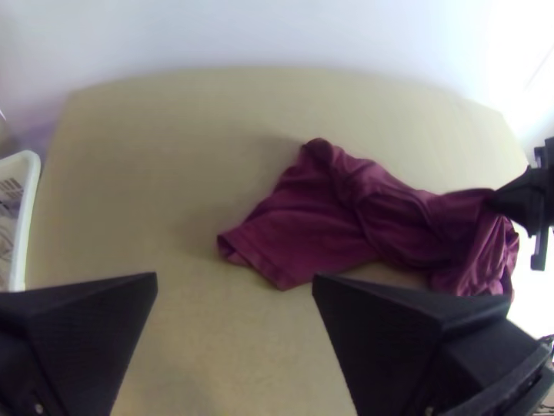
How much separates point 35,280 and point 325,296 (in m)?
0.364

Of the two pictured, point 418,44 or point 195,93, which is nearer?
point 195,93

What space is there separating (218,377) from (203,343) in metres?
0.041

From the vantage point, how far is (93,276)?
256mm

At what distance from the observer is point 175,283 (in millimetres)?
273

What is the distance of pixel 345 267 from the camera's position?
0.309 meters

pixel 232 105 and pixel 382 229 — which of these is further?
pixel 232 105

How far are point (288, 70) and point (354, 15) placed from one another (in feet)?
0.751

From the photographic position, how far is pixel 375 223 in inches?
12.90

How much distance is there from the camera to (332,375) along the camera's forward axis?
257 mm

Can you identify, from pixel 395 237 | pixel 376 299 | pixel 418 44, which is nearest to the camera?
pixel 376 299

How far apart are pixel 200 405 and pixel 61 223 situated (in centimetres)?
29.6

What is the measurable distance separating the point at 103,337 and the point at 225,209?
0.265 m

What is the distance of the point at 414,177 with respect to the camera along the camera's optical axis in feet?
1.298

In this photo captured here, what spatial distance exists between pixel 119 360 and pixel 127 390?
238 millimetres

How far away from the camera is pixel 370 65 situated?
1.961ft

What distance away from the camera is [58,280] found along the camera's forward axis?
241 millimetres

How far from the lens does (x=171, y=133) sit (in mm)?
356

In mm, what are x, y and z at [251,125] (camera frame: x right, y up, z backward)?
(-35, 124, -383)

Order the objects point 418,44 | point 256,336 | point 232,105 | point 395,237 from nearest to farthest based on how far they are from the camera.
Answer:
point 256,336 → point 395,237 → point 232,105 → point 418,44

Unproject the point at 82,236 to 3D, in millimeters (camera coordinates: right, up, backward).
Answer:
(-247, -37, -272)

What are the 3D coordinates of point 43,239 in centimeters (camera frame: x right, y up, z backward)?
(-31.6, -4.3, -25.7)

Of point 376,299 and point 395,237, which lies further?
point 395,237
